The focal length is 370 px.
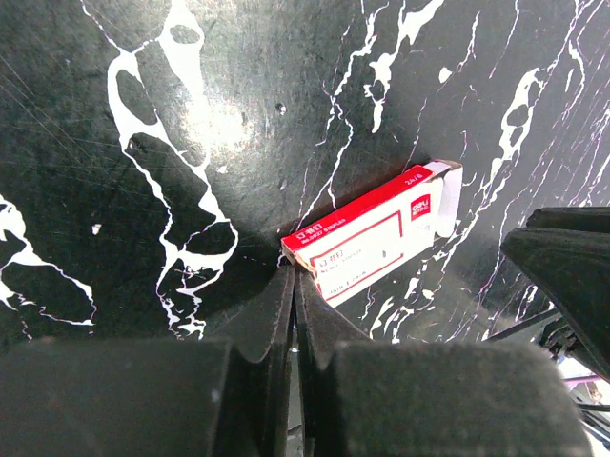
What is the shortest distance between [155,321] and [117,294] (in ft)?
0.061

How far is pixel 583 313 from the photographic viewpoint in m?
0.139

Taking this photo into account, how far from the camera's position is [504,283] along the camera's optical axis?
26.9 centimetres

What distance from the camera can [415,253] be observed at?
6.59 inches

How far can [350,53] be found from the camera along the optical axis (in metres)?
0.116

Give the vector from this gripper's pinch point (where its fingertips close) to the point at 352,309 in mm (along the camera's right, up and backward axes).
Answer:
(29, -21, -38)

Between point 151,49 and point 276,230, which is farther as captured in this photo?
point 276,230

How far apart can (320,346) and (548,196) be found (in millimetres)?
229

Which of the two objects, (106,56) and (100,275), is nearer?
(106,56)

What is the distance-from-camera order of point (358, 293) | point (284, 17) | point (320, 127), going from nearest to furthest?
point (284, 17) < point (320, 127) < point (358, 293)

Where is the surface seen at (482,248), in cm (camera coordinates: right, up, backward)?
(11.2, -1.1, -22.5)

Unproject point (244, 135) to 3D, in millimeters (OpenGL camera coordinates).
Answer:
(-16, 29, -112)

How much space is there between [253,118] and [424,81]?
0.227 ft

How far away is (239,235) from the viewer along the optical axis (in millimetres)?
130

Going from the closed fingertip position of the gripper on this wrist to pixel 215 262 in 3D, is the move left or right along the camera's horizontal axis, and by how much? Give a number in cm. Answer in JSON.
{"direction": "left", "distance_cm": 2.7}

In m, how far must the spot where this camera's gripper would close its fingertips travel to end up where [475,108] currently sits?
0.106

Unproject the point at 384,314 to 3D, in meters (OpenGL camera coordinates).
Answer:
(0.048, -0.046, -0.205)

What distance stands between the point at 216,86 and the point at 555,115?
183mm

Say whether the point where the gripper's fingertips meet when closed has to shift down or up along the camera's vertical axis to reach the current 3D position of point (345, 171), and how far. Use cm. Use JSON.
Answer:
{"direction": "up", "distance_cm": 4.1}

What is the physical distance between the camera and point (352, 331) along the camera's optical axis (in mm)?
85

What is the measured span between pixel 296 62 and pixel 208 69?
0.027m

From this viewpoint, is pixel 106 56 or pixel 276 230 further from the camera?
pixel 276 230

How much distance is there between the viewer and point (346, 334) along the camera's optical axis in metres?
0.082

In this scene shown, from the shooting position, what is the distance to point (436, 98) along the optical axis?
145 mm

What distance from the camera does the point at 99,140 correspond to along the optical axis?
0.307 ft

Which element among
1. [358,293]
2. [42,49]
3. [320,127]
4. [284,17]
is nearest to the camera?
[42,49]

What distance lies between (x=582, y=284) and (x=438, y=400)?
5.46 inches
